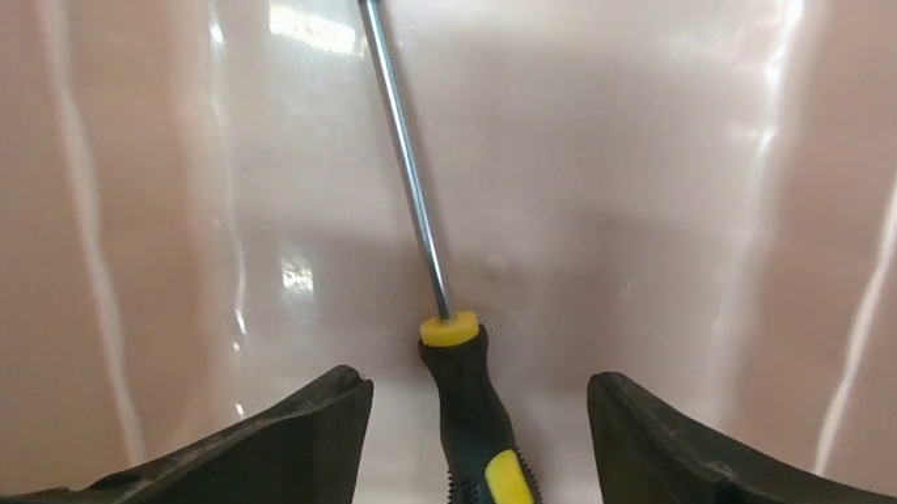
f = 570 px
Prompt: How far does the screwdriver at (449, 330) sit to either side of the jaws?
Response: 0.8 centimetres to the left

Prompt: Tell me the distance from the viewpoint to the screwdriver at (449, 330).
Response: approximately 16.2 centimetres

